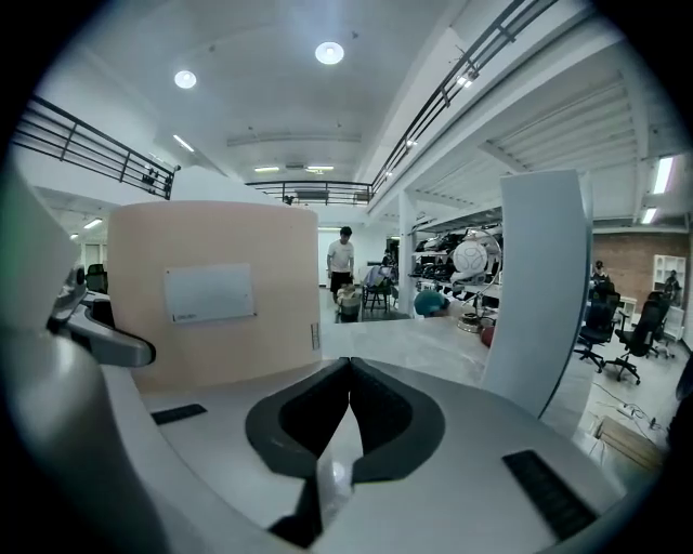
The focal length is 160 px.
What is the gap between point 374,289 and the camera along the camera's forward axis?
310.4cm

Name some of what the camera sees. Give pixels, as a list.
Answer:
- pink box [217, 292]
- white box [537, 286]

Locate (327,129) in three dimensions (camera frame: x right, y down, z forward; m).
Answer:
(-0.794, -5.342, 4.586)

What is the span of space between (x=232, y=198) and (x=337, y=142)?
15.651 feet

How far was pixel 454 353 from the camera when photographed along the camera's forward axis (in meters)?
0.42

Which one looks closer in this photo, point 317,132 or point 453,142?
point 453,142

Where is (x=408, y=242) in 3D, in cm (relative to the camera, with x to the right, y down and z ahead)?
(104.9, -64.2, 277.6)

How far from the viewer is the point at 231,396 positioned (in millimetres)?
230

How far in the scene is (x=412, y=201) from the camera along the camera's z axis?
9.133ft

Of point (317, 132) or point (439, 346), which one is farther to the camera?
point (317, 132)

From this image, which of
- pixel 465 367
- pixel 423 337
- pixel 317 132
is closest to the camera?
pixel 465 367

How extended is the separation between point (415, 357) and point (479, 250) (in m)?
0.45

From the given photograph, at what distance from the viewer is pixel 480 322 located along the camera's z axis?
54.4cm

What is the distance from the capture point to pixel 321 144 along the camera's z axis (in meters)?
5.38

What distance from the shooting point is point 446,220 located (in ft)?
6.06

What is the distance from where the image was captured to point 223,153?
454.6 cm

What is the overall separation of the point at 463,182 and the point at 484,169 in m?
0.57

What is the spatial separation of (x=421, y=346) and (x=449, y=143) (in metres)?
2.25
